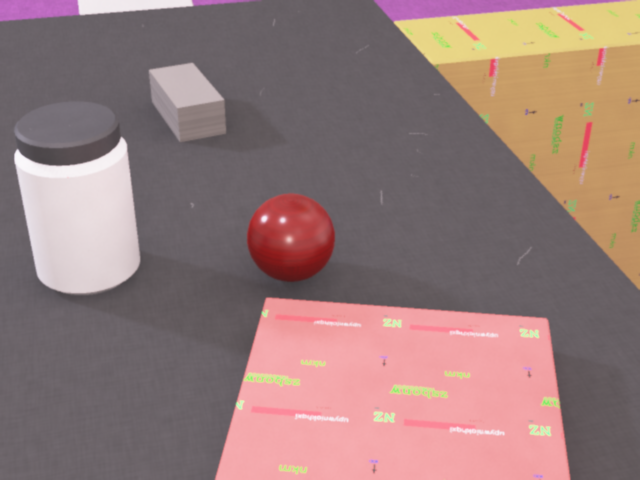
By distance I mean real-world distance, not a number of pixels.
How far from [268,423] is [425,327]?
0.381ft

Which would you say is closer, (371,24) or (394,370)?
(394,370)

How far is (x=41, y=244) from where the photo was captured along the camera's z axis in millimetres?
579

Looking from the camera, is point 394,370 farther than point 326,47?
No

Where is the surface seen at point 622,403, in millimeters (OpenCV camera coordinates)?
(167, 90, 517)

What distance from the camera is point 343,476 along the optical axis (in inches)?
17.40

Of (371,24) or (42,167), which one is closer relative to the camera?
(42,167)

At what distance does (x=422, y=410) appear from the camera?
0.480 meters

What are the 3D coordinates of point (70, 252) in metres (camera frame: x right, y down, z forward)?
(-0.153, 0.008, 0.575)

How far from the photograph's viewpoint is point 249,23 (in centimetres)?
101.7

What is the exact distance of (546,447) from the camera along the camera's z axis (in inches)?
18.03

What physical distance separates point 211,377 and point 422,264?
0.174 meters

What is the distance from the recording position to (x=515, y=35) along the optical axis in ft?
5.274

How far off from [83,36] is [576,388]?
0.669 m

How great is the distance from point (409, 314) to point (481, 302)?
0.069 m

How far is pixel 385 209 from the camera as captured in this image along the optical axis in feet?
2.264

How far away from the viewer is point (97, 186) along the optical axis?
21.93 inches
